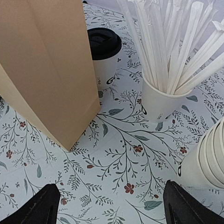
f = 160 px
Judge whether the coffee at (104, 53) lies more than 10 cm away from the camera.
yes
Depth reading at point (53, 214)?
Approximately 8.4 cm.
At what distance from the camera does point (67, 123) appear?
Depth: 23.7 cm.
What's the range from the camera to point (207, 184)?
Point (207, 184) sits about 15.8 cm away.
distance from point (216, 25) to the coffee at (104, 53)?
Around 18.1 cm.
Point (166, 27) and point (207, 184): distance?
They're about 20.8 cm apart.
Order point (86, 86) and point (166, 27) by distance to the camera: which is closest?
Point (166, 27) is closer.
